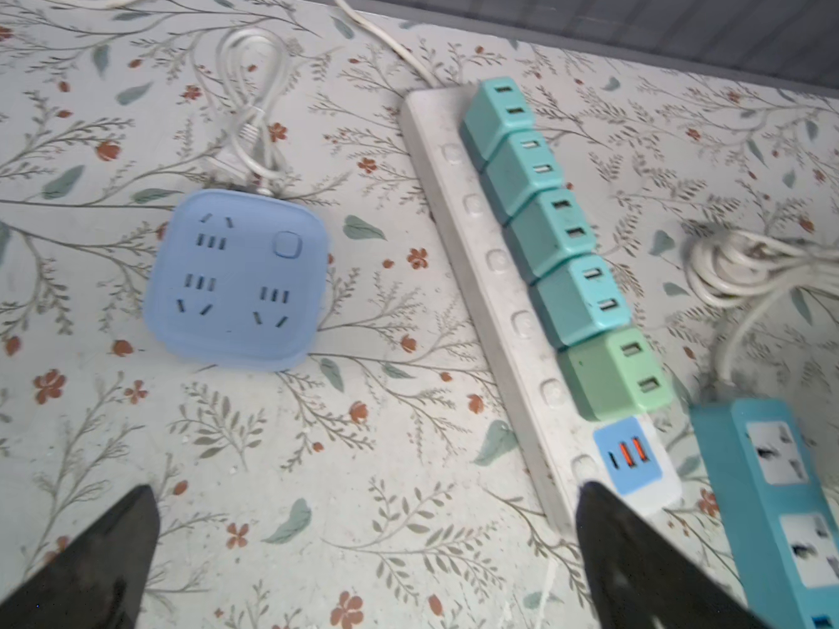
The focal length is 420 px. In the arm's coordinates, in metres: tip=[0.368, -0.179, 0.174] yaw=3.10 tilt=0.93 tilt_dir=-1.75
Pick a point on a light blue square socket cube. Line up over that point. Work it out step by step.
Light blue square socket cube: at (236, 278)
Spot straight below the gripper: (310, 498)
Gap right in the picture ≈ -0.051 m
Gap up in the picture ≈ 0.108 m
Picture right, in the arm's axes = (cos(yaw), sin(yaw)) = (cos(3.10), sin(3.10)) = (-0.999, 0.042)
Picture up, in the arm's axes = (-sin(yaw), cos(yaw)) = (-0.042, -0.999)
Move = gap right × picture right + gap up × picture up = -0.051 × (-0.999, 0.042) + 0.108 × (-0.042, -0.999) = (0.046, -0.110) m
Target = tip + move = (0.368, -0.179) + (0.046, -0.110) = (0.414, -0.289) m
Distance to move = √(0.046² + (-0.110)²) = 0.119 m
Lined up to begin with (within 0.02 m)? 0.119 ≥ 0.02, so no
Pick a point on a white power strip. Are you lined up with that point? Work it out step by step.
White power strip: at (499, 294)
Spot straight below the gripper: (310, 498)
Gap right in the picture ≈ 0.115 m
Gap up in the picture ≈ 0.110 m
Picture right, in the arm's axes = (cos(yaw), sin(yaw)) = (cos(3.10), sin(3.10)) = (-0.999, 0.042)
Picture up, in the arm's axes = (-sin(yaw), cos(yaw)) = (-0.042, -0.999)
Move = gap right × picture right + gap up × picture up = 0.115 × (-0.999, 0.042) + 0.110 × (-0.042, -0.999) = (-0.120, -0.105) m
Target = tip + move = (0.368, -0.179) + (-0.120, -0.105) = (0.248, -0.284) m
Distance to move = √((-0.120)² + (-0.105)²) = 0.159 m
Lined up (within 0.02 m)? 0.159 ≥ 0.02, so no
